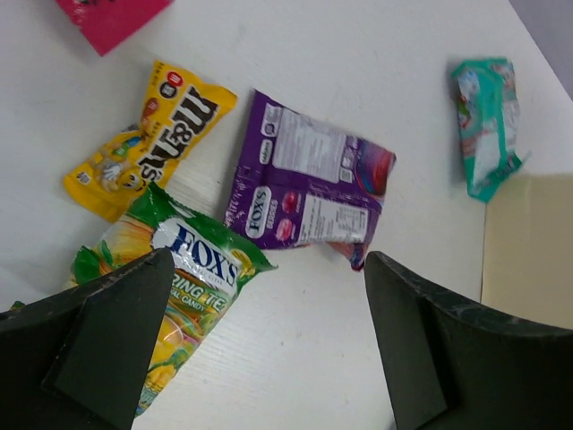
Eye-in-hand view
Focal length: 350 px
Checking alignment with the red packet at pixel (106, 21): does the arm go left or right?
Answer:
left
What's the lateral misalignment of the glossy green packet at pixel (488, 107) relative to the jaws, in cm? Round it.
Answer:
right by 25 cm
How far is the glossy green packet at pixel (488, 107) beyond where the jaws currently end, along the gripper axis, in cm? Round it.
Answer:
28 cm
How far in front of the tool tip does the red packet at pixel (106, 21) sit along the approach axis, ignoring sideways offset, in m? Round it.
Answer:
0.16 m
